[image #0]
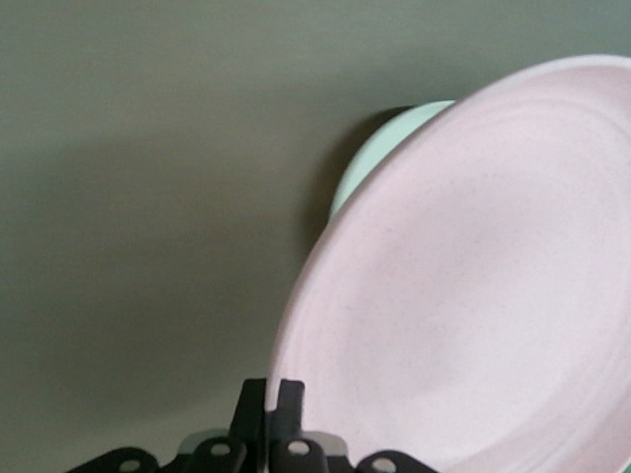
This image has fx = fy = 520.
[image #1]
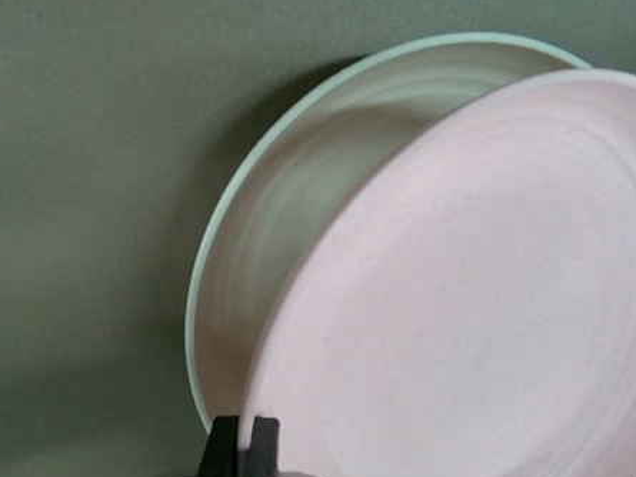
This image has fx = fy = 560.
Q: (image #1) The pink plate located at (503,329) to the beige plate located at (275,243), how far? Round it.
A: roughly 3 inches
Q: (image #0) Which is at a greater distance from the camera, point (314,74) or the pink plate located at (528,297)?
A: Point (314,74).
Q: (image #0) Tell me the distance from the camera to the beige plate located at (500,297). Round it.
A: About 7 inches.
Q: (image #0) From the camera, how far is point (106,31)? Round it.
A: Looks like 12 inches.
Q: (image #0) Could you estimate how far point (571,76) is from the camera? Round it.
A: It's about 6 inches away.
